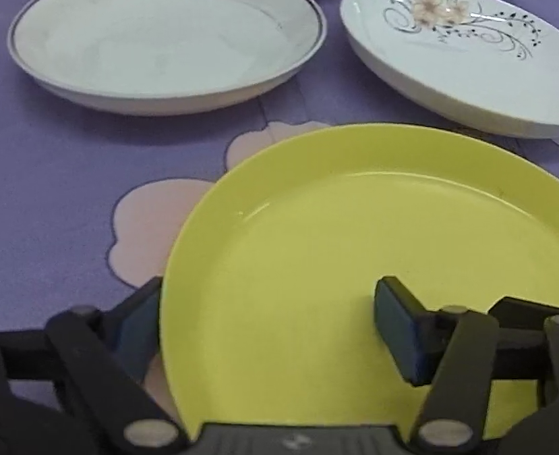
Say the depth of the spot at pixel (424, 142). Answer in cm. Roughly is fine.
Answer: Maybe 20cm.
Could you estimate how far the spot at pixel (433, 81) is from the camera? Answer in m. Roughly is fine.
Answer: The camera is 0.28m from the spot at pixel (433, 81).
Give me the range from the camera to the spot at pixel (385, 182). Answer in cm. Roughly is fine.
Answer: I'd estimate 20cm.
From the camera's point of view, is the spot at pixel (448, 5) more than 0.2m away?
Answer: Yes.
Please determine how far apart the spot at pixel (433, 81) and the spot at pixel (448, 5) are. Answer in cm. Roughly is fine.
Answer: Somewhere around 10cm.
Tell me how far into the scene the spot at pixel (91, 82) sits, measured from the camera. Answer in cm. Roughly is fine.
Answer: 24cm from the camera.
